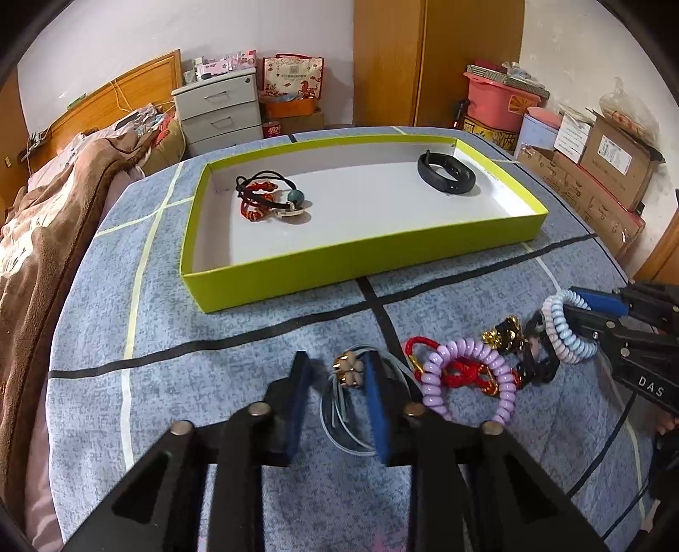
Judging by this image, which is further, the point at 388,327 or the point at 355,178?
the point at 355,178

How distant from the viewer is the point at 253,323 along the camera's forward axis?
0.451 ft

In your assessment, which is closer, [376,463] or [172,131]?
[376,463]

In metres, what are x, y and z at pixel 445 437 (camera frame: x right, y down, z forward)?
(0.033, 0.043, 0.064)

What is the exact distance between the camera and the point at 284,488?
8.8cm

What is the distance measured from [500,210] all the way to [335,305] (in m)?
0.195

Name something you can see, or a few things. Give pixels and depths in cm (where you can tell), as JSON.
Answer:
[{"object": "black wristband", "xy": [445, 174]}, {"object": "pale blue coil bracelet", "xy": [564, 335]}, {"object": "lime-green tray", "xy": [339, 271], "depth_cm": 14.5}, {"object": "teal bead", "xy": [296, 197], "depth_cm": 19.2}, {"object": "purple coil bracelet", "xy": [467, 378]}, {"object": "brown blanket", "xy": [55, 212]}]

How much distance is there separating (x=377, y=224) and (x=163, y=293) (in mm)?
160

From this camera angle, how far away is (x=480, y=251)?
0.173m

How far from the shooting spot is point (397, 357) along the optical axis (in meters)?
0.127

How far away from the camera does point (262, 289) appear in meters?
0.138

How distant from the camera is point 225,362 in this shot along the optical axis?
123 mm

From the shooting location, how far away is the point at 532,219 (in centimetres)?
15.9

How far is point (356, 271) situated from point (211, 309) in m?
0.087

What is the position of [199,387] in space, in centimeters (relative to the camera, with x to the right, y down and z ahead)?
(-6.9, 4.8, 11.4)

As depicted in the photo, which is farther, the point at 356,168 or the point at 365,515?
the point at 356,168

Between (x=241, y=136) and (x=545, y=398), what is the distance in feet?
4.521

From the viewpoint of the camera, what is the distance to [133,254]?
174 mm
